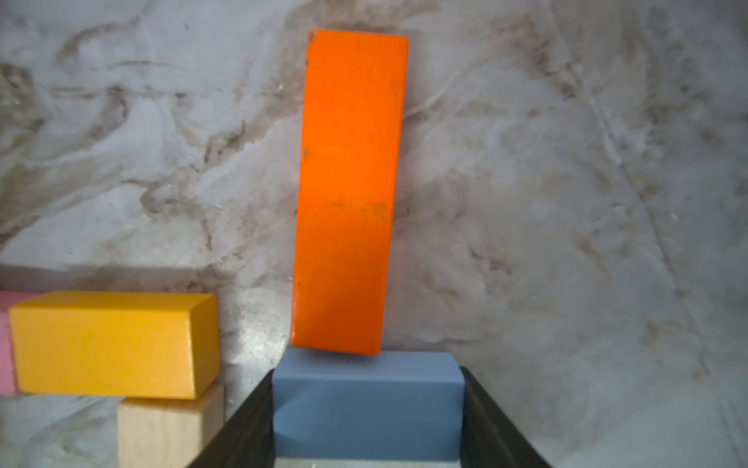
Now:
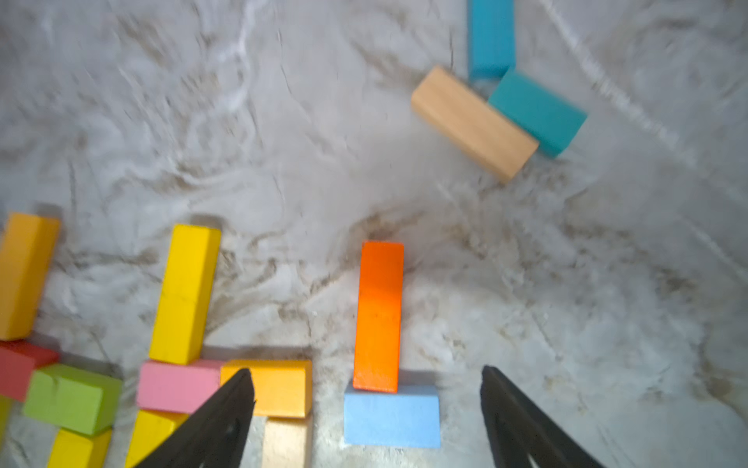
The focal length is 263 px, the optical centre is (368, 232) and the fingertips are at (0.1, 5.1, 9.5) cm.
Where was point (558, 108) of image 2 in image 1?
out of view
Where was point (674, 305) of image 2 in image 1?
out of view
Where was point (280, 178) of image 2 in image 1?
out of view
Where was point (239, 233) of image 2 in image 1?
[32, 25]
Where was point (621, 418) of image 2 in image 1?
out of view
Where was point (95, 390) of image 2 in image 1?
out of view
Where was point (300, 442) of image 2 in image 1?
[191, 438]
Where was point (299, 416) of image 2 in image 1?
[186, 396]
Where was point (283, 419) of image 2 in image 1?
[154, 401]
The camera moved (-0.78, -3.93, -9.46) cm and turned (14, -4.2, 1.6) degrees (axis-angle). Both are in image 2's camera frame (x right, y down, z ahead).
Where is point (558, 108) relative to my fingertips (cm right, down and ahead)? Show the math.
In image 1: out of view, so can't triangulate
Depth ≈ 17.7 cm
Right of the camera ≈ 12.8 cm
Down from the camera ≈ -7.8 cm
From the fingertips = (right, down, depth) − fingertips = (12.8, -7.8, 17.7) − (0.1, 5.1, 9.5) = (12.7, -12.9, 8.2) cm
Would the fingertips close on that exact spot? no
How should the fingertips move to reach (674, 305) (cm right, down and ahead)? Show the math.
In image 1: out of view, so can't triangulate
Depth ≈ 16.8 cm
Right of the camera ≈ 19.7 cm
Down from the camera ≈ 4.4 cm
From the fingertips = (right, down, depth) − fingertips = (19.7, 4.4, 16.8) − (0.1, 5.1, 9.5) = (19.6, -0.7, 7.3) cm
Would the fingertips close on that exact spot? no
